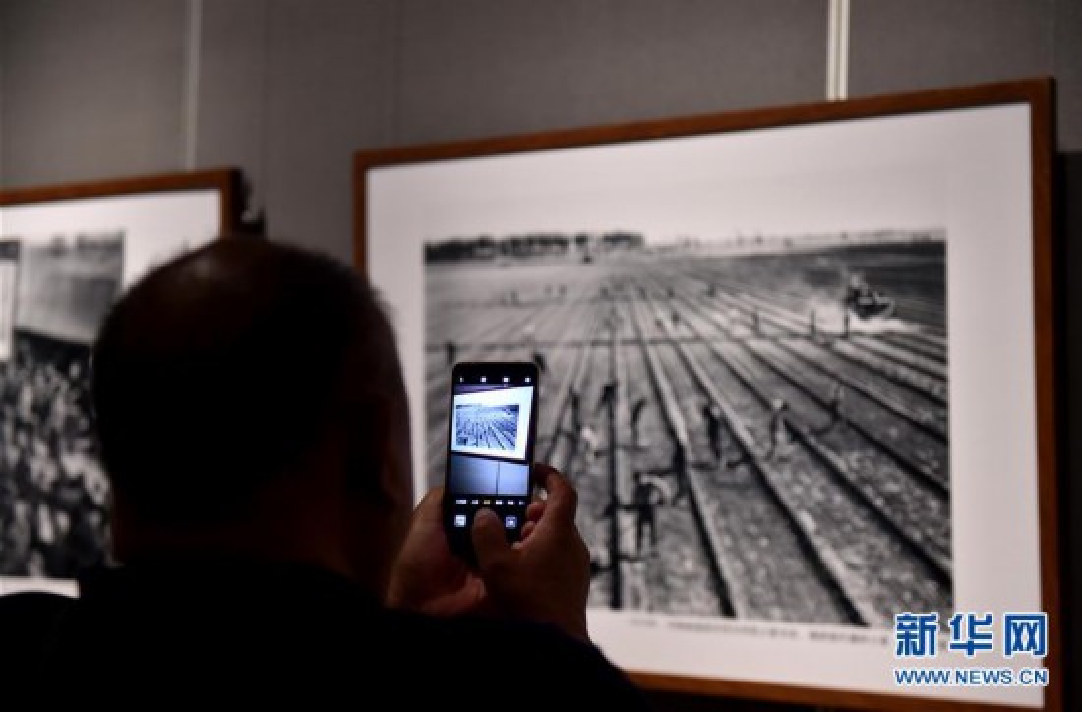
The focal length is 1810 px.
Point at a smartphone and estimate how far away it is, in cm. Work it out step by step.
Pixel: (488, 447)
Edge pixels: (473, 563), (500, 362)
Span in the image = sqrt((500 - 473)^2 + (563 - 362)^2) = 203 px
Physical span: about 15.0 cm
Depth = focal length * physical span / span in the image = 1810 * 15.0 / 203 = 133.7 cm
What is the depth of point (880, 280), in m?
1.732
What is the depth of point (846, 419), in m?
1.745
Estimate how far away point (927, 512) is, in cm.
169.8
